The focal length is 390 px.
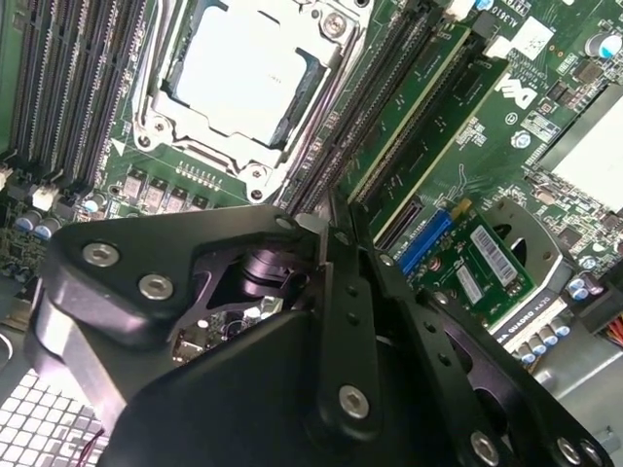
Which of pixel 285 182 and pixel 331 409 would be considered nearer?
pixel 331 409

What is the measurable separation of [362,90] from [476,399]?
125 mm

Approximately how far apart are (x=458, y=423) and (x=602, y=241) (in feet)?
0.61

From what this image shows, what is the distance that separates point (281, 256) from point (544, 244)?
93 mm

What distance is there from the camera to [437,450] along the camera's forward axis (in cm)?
6.7

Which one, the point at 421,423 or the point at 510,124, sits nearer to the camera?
the point at 421,423

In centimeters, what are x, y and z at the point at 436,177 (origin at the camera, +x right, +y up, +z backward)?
(6.0, 2.5, -18.3)

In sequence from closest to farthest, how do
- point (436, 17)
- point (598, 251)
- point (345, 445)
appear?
point (345, 445) < point (436, 17) < point (598, 251)

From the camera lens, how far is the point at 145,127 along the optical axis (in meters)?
0.17

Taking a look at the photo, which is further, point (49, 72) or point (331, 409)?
point (49, 72)

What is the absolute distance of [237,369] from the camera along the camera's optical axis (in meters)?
0.07

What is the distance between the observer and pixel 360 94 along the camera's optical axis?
161 millimetres

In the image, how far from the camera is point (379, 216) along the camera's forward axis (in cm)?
17.2

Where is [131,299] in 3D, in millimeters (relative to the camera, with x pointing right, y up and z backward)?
(-32, -12, -69)

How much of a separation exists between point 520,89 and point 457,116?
1.68 inches

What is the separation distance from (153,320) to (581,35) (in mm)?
184

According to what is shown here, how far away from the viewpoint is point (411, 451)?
67mm

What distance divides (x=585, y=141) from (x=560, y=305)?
0.09m

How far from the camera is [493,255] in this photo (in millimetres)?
150

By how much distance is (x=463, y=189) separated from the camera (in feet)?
0.61

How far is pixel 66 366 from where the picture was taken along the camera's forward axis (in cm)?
7.4

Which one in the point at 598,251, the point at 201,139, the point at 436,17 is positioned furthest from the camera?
the point at 598,251

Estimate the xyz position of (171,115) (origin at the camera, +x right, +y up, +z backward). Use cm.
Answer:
(-5.8, 4.9, -16.1)
